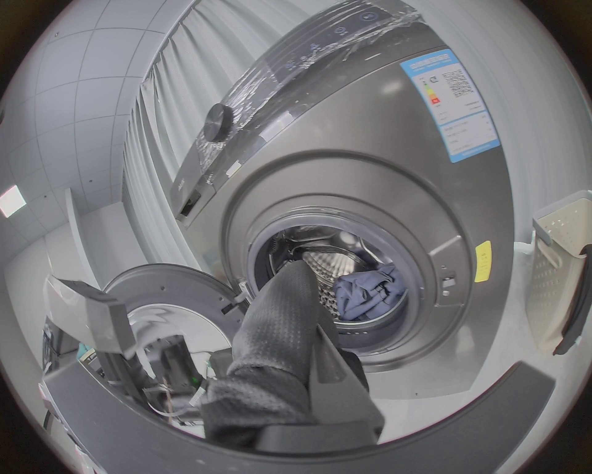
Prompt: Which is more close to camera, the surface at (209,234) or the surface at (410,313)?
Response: surface at (410,313)

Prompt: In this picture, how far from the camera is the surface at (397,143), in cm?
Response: 12.6

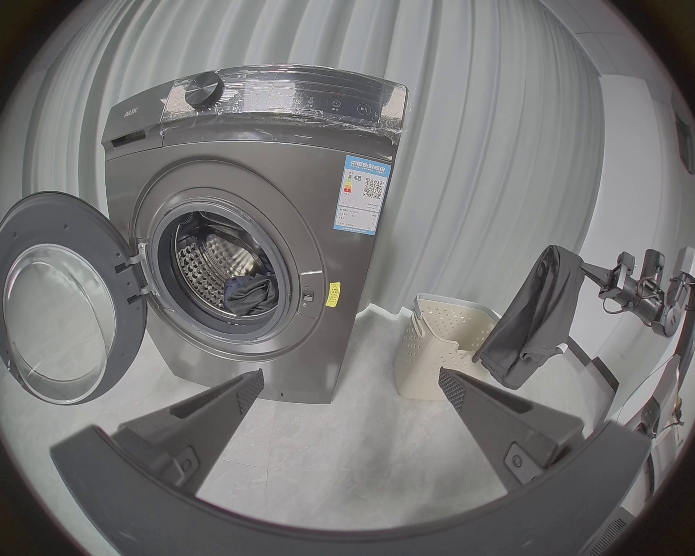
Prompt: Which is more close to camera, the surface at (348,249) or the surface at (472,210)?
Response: surface at (348,249)

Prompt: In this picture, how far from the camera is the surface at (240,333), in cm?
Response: 40.1

